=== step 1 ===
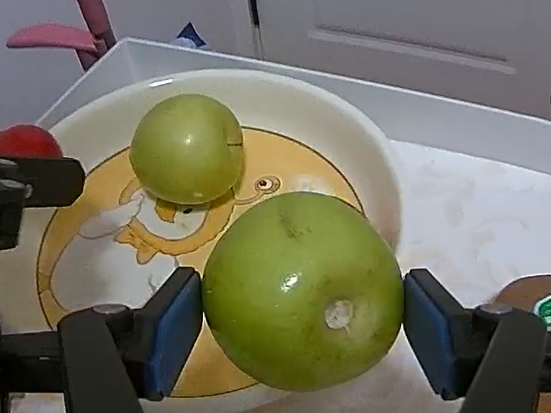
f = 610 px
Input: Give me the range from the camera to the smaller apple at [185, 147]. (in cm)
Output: About 27.7 cm.
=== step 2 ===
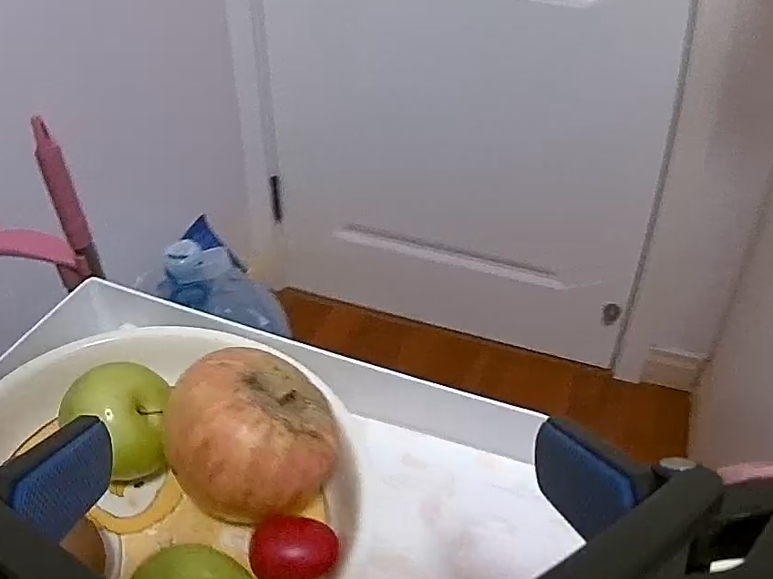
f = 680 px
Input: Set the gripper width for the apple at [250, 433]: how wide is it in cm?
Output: About 7.1 cm.
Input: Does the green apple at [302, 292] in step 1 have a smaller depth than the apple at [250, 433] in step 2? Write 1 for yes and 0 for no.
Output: 1
